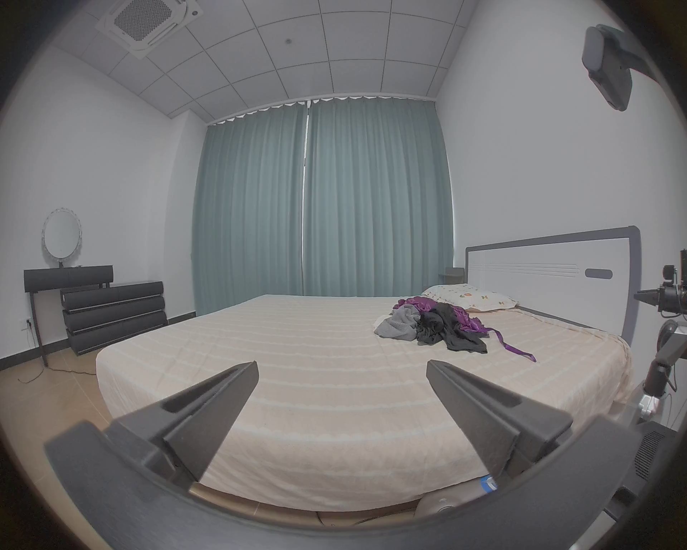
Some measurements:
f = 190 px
What's the depth to the spot at pixel (436, 355)? I need it in metres. Tell me briefly.
The camera is 0.54 m from the spot at pixel (436, 355).
For the log: distance between the spot at pixel (436, 355) and the spot at pixel (181, 352)? I need it in metres. Tell me briefly.
Roughly 0.86 m in a straight line.
Where along the depth axis is the spot at pixel (236, 147), counting from the camera? I need it in metres. Tell me briefly.
Approximately 1.98 m.
How much farther into the scene does the spot at pixel (355, 203) lie than the spot at pixel (261, 417)? I need it in metres. Tell me briefly.
By about 1.64 m.
What's the distance to the spot at pixel (274, 205) from the camera position? I need it in metres. Tell me briefly.
Close to 1.99 m.
depth check: the spot at pixel (241, 237) beyond the spot at pixel (181, 352)? Reply YES or NO.
YES
How distant is the spot at pixel (241, 237) from the spot at pixel (355, 203)? I need it in metres. Tell me briefly.
Roughly 1.39 m in a straight line.
Compute the norm of the vector from the spot at pixel (274, 205) to the spot at pixel (261, 417). I need it in metres. Tell me briefly.
Approximately 2.11 m.
